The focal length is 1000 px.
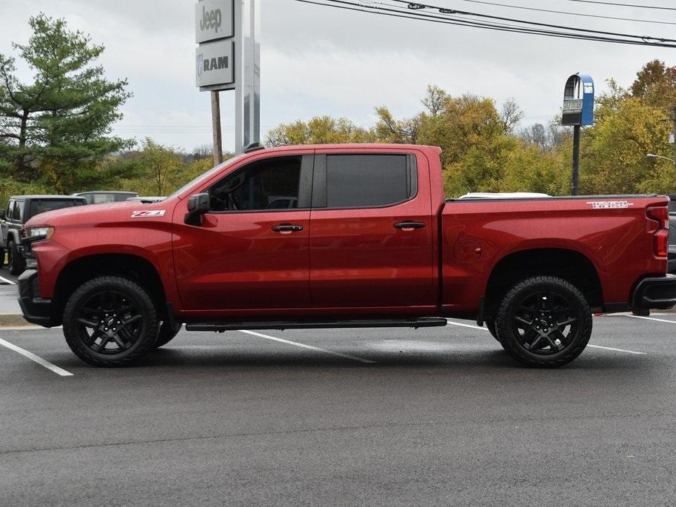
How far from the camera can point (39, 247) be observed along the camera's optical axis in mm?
9309

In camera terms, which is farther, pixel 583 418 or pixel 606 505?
pixel 583 418

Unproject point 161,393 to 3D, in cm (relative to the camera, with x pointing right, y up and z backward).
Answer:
(-145, -115, -817)

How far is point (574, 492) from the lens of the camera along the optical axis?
5.18 meters

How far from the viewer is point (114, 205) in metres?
9.44

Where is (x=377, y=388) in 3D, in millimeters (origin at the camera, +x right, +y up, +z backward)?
(338, -1138, -8420)

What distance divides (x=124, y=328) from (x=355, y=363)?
89.4 inches

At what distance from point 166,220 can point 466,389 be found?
3.15m

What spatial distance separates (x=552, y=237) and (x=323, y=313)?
7.33 feet

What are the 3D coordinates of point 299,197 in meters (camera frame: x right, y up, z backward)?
(-0.36, 0.53, -9.33)

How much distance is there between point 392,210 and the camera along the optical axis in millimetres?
9192

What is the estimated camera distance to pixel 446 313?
9391 mm

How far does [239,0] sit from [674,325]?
35.6ft

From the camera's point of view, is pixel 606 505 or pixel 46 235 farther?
pixel 46 235

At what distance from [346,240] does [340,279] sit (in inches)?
14.1

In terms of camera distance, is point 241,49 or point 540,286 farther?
point 241,49

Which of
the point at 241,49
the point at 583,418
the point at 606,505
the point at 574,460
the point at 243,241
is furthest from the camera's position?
the point at 241,49

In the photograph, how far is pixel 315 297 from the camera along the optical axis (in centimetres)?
922

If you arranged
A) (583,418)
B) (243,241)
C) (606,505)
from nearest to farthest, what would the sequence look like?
(606,505) < (583,418) < (243,241)

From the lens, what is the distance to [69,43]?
192ft

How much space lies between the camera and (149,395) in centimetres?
807

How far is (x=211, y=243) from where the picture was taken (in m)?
9.16

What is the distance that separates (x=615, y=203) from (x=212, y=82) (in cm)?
1301
